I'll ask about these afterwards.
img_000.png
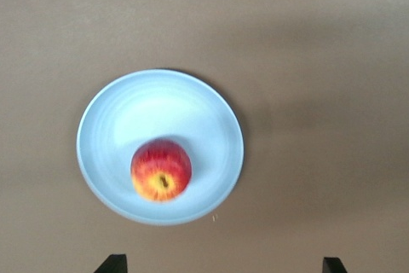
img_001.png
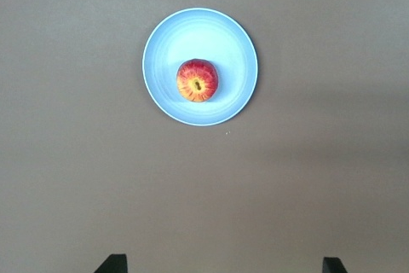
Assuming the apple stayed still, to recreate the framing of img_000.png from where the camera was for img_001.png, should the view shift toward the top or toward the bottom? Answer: Toward the top
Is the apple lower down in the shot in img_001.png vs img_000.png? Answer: No
